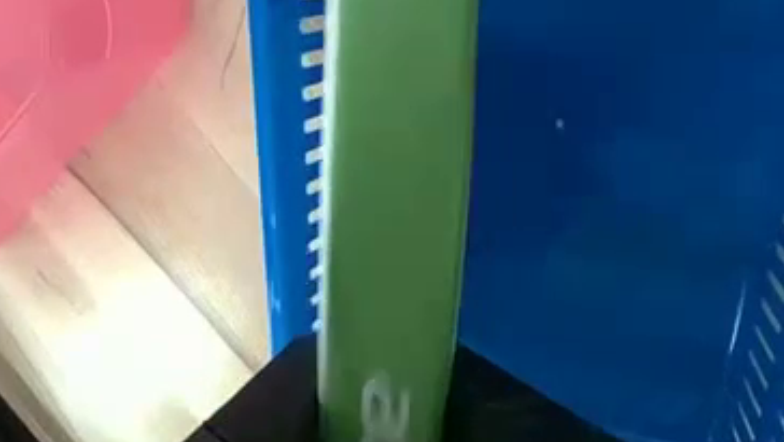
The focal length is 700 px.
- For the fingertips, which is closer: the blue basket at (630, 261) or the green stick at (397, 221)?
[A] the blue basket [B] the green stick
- [B] the green stick
